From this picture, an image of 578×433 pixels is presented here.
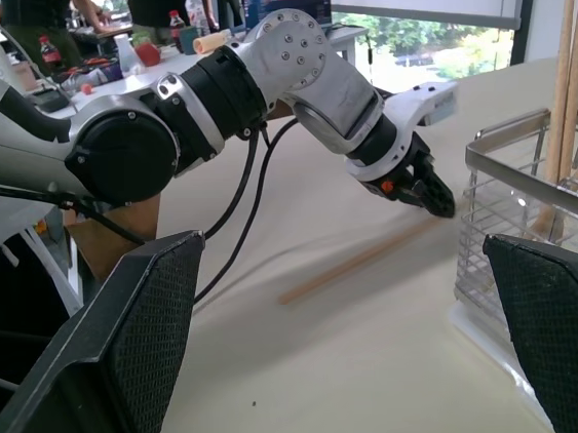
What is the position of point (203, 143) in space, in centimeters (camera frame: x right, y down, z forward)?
(-6.2, -5.4, 29.4)

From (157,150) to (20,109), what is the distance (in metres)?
0.085

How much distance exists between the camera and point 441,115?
0.376 metres

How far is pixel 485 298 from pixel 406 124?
0.157m

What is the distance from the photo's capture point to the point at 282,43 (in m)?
0.296

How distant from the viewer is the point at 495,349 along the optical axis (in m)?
0.281

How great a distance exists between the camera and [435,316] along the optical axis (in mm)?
314

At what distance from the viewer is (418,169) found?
37.4 cm

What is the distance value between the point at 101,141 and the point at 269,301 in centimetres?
18.8

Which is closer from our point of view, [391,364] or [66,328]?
[66,328]

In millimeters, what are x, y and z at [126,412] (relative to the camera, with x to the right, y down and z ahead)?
(-25, 30, 61)

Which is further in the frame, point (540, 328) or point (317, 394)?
point (317, 394)

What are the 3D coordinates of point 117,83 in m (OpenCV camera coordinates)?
(-0.546, -0.424, 1.270)

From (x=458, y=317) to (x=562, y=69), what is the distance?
182 mm

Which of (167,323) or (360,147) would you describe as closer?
(167,323)

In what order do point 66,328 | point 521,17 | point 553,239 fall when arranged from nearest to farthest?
point 66,328 < point 553,239 < point 521,17

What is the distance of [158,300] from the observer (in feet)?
0.237

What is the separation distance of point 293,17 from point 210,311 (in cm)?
24.7

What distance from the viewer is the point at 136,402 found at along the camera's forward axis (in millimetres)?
63

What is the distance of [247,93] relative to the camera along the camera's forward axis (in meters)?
0.297

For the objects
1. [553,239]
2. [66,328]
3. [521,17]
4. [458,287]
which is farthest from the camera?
[521,17]

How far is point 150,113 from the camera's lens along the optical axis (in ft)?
0.867

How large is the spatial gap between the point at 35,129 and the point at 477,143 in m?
0.277
